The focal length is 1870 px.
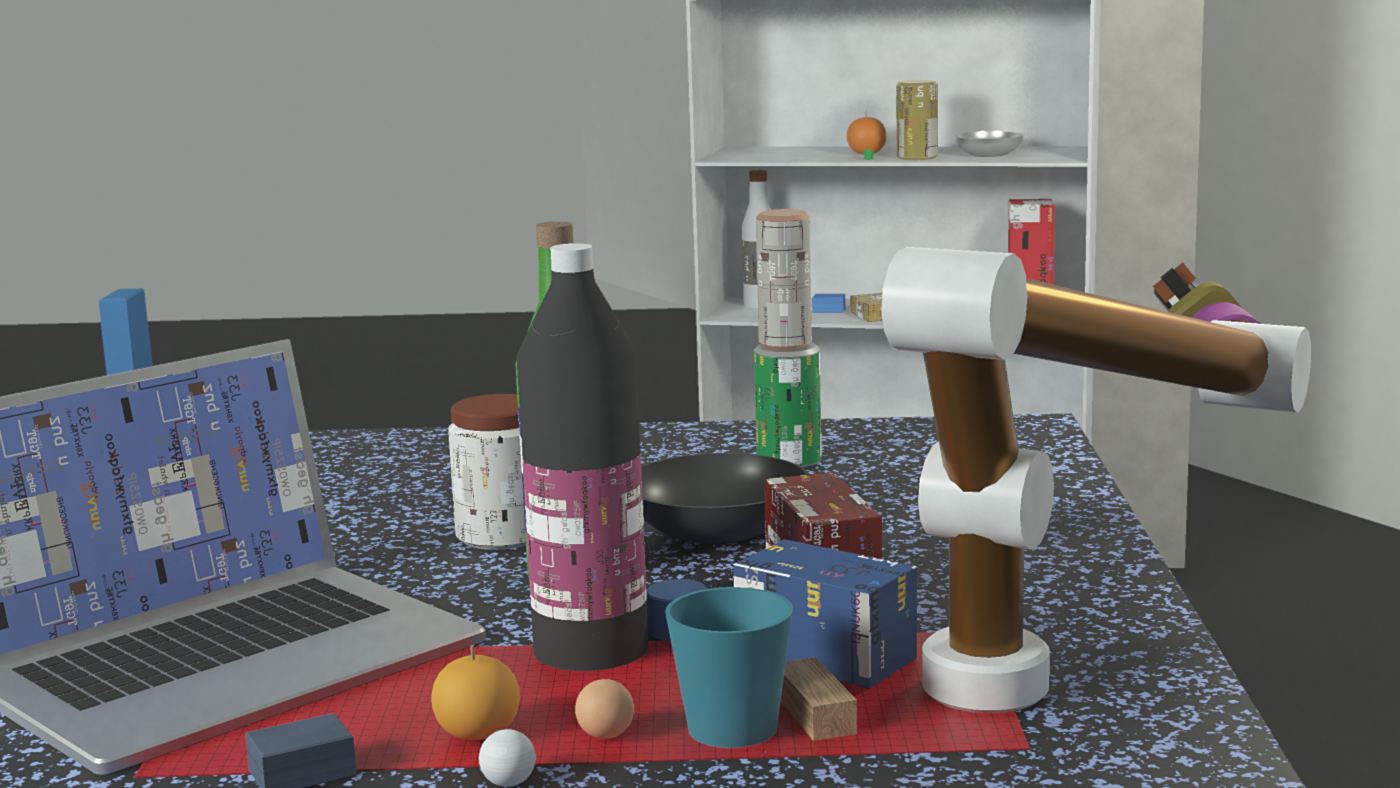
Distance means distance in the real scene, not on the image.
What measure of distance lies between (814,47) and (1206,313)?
5.424 feet

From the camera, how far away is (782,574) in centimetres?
136.6

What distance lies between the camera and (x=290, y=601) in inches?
59.80

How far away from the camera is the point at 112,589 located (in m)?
1.47

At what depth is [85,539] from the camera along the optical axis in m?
1.46

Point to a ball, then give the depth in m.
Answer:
[604, 709], 1.252 m

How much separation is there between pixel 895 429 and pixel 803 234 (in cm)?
28.8

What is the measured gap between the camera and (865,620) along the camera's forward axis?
1329 mm

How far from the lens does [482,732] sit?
4.129 feet

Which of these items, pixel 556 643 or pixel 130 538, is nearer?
pixel 556 643

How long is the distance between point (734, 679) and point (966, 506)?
19.7 cm

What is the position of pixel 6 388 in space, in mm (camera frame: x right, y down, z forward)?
(-1890, -15, 5098)

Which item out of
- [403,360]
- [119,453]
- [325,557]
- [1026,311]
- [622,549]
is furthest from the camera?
[403,360]

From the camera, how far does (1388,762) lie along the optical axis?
2635mm

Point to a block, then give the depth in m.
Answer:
[301,753], 1.208 m

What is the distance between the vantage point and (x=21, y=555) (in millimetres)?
1421

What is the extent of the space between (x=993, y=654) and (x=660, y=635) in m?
0.27

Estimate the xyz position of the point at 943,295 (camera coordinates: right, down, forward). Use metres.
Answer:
(0.154, -0.062, 1.180)
